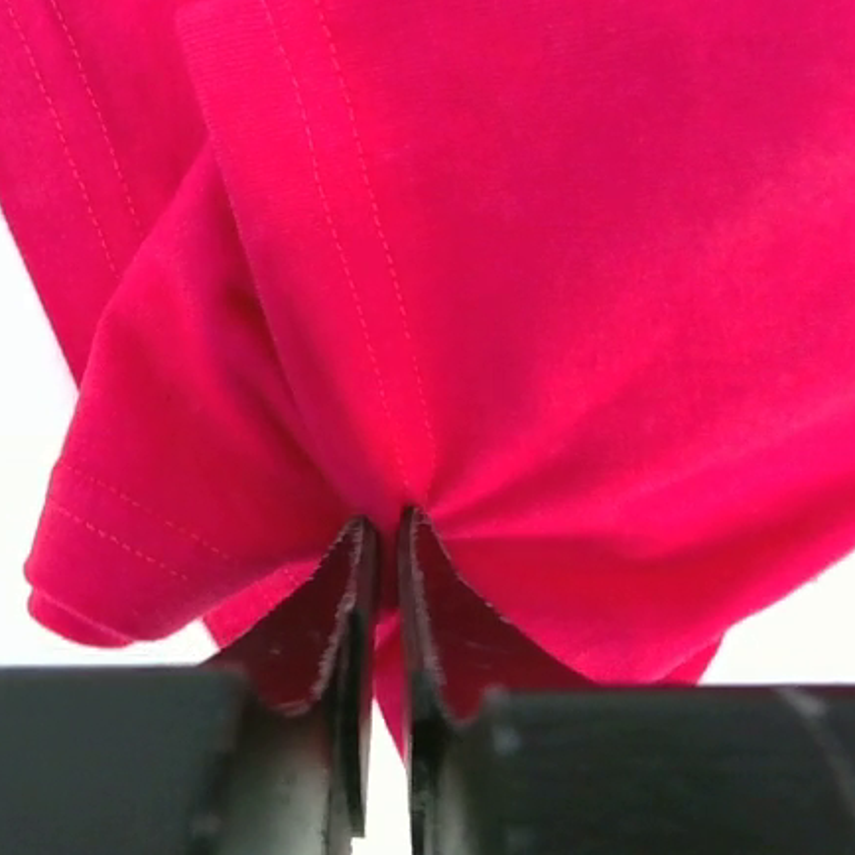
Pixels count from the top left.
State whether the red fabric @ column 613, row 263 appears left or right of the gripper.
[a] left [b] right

b

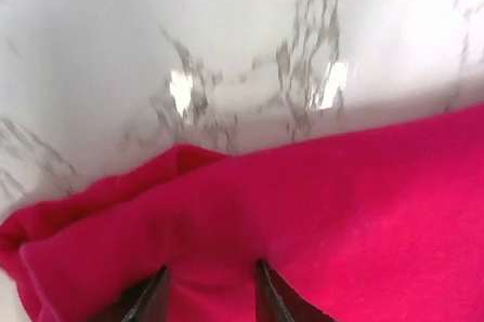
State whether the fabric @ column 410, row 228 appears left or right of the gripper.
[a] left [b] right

b

